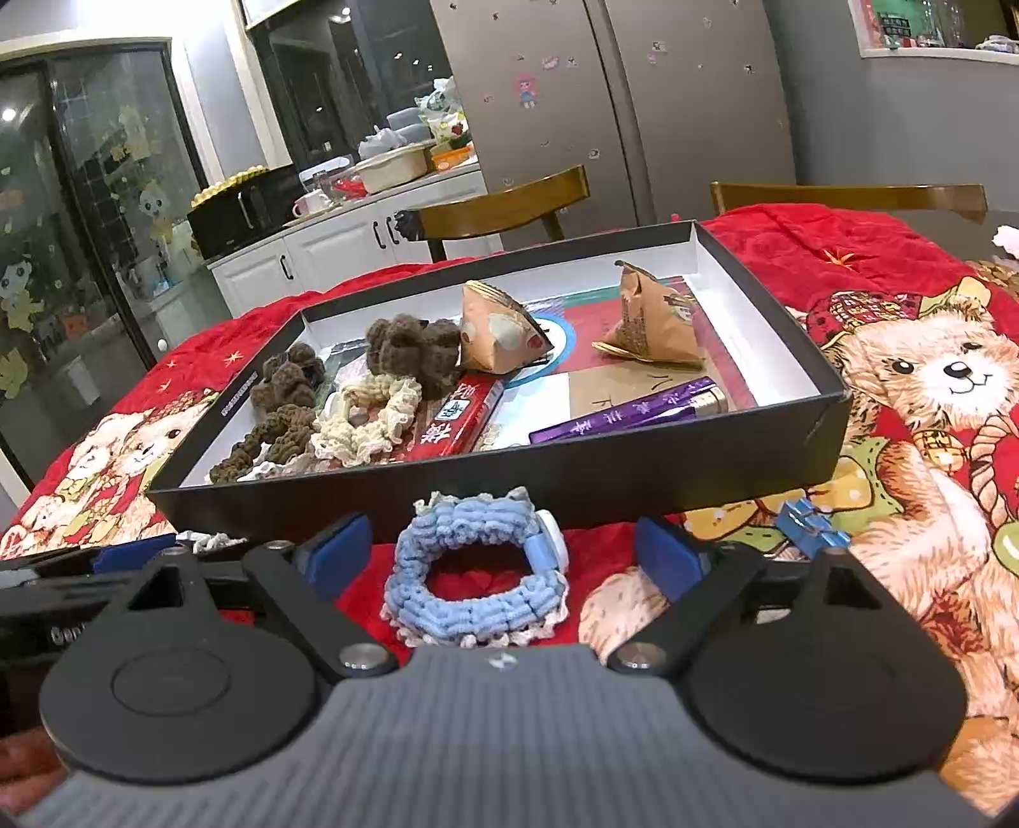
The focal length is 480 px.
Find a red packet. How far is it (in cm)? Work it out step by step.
Position in the image: (459, 414)
Opposite edges: (440, 409), (478, 439)
Span in the image = sqrt((478 - 440)^2 + (439 - 409)^2) = 48 px
Actual span ≈ 2.3 cm
Depth = focal length * actual span / span in the image = 480 * 2.3 / 48 = 23.0 cm
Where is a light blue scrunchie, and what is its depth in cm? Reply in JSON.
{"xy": [475, 567], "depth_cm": 16.3}
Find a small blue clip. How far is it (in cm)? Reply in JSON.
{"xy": [812, 526], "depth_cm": 12.8}
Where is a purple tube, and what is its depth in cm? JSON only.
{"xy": [625, 414], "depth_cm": 18.5}
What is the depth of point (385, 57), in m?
1.680
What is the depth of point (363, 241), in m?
1.719
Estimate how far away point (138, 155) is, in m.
1.470
